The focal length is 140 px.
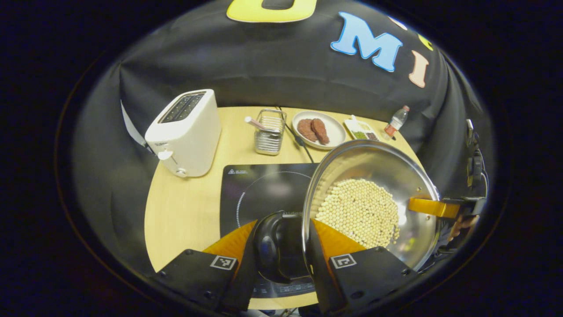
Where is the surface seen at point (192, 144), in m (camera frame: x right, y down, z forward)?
(-0.182, -0.036, 0.247)

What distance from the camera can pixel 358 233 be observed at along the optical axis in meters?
0.15

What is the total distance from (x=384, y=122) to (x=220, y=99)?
3.047 ft

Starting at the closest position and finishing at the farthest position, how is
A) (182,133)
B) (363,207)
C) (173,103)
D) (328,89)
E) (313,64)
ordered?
(363,207) < (182,133) < (173,103) < (313,64) < (328,89)

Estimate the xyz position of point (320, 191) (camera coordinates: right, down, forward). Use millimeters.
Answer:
(51, 47, 176)

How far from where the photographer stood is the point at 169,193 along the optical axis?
10.90 inches

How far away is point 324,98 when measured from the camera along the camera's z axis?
55.1 centimetres

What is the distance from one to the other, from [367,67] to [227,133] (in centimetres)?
64.9

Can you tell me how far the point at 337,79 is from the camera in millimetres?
459

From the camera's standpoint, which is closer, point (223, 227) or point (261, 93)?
point (223, 227)

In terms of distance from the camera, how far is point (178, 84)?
377 millimetres

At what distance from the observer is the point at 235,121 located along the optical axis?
19.24 inches

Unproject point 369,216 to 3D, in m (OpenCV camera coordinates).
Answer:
(0.140, 0.102, 0.174)

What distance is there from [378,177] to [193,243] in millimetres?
414

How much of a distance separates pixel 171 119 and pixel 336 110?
670 mm

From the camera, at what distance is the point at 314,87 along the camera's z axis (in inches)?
19.70

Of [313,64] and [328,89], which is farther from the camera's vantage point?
[328,89]

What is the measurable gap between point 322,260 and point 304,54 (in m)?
0.58

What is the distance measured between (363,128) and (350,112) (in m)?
0.13

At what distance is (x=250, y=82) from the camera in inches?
17.92

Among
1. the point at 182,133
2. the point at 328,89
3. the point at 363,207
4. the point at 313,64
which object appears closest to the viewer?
the point at 363,207

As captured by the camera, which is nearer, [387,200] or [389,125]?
[387,200]

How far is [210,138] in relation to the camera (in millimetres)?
338
